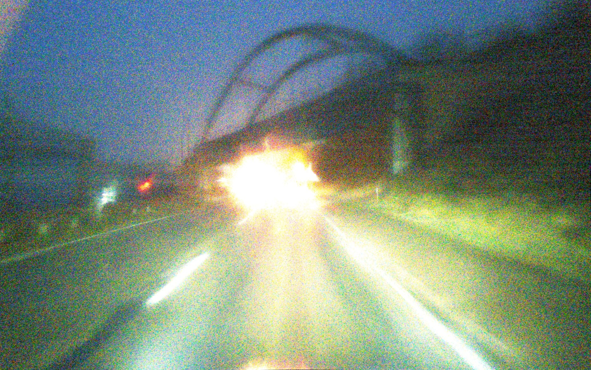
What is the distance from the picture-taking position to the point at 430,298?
6.90 m

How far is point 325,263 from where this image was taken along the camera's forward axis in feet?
30.7

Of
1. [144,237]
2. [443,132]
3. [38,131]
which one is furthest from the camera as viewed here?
[38,131]

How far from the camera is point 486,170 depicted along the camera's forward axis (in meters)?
14.5

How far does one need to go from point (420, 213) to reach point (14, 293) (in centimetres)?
1461

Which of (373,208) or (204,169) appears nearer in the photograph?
(373,208)

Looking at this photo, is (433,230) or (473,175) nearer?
(433,230)

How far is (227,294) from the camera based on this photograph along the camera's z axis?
23.1 ft

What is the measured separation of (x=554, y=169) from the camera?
11.8m

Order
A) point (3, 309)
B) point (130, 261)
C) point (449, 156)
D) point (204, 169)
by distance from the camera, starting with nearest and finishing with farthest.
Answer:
point (3, 309)
point (130, 261)
point (449, 156)
point (204, 169)

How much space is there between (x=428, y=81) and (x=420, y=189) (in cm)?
1041

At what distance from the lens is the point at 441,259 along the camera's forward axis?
357 inches

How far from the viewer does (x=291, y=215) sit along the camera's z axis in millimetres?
25522

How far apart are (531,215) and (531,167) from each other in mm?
2312

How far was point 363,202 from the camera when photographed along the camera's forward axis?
3186 cm

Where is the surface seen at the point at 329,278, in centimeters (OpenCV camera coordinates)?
(48, 151, 818)

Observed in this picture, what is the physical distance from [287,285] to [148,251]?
5.05 m

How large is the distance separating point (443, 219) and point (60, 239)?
11.4 m

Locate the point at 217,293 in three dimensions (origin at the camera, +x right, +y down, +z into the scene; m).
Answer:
(-1.14, 1.46, 6.81)

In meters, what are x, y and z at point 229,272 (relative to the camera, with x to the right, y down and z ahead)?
(-1.26, 1.52, 8.79)

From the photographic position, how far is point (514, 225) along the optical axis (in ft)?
36.2

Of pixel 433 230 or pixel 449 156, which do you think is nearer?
pixel 433 230

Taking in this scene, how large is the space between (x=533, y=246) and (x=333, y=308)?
17.6 ft
